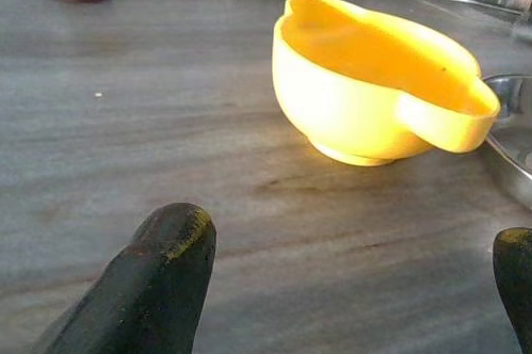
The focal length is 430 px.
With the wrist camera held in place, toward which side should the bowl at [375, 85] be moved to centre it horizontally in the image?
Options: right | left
left
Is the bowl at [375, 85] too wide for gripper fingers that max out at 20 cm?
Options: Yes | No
No
